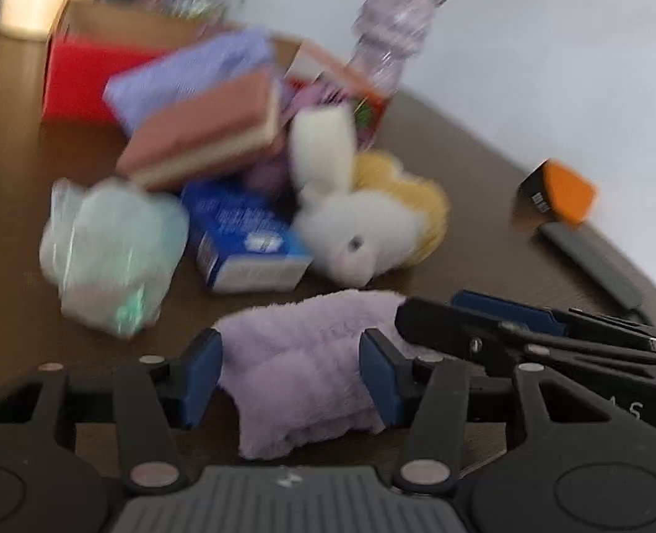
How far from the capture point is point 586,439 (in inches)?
2.54

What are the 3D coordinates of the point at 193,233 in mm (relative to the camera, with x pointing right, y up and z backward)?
(-75, 18, -250)

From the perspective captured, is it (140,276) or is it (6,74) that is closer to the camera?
(140,276)

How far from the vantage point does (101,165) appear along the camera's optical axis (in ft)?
0.957

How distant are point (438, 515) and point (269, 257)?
0.633 ft

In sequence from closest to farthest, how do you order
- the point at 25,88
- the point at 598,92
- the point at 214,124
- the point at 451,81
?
the point at 214,124
the point at 25,88
the point at 598,92
the point at 451,81

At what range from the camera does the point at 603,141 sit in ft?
2.158

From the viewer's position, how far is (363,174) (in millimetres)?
320

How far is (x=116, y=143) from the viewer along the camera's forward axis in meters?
0.324

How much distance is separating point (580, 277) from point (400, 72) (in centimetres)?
53.6

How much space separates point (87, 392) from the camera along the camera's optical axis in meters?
0.084

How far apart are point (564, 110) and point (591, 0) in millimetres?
214

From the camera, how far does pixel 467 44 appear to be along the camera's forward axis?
87.5 centimetres

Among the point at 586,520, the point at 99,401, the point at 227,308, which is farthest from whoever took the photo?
the point at 227,308

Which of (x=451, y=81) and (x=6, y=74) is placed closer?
(x=6, y=74)

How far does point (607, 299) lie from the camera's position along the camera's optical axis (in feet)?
1.458

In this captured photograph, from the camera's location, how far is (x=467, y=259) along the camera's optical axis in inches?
15.36

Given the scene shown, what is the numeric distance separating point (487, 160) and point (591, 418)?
70.7 centimetres

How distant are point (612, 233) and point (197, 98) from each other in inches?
26.56

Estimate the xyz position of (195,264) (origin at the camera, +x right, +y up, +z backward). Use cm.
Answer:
(-7.3, 0.1, -24.9)

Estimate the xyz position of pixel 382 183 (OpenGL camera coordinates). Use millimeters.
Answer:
(37, 56, -309)

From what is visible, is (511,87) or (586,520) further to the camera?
(511,87)

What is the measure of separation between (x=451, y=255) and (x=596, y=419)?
1.039 ft
